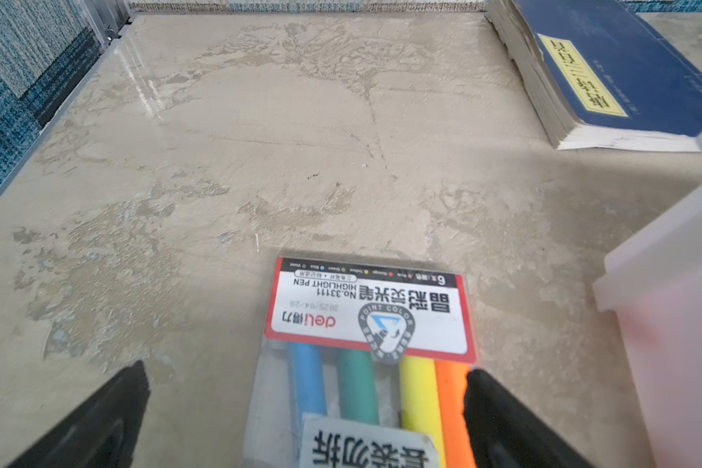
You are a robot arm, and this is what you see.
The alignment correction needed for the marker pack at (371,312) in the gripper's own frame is 3.3 cm to the right and 2.3 cm down.
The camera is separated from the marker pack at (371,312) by 15.1 cm.
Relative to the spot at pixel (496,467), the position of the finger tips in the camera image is higher.
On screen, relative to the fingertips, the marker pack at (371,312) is higher.
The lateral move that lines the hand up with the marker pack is 3.3 cm to the right.
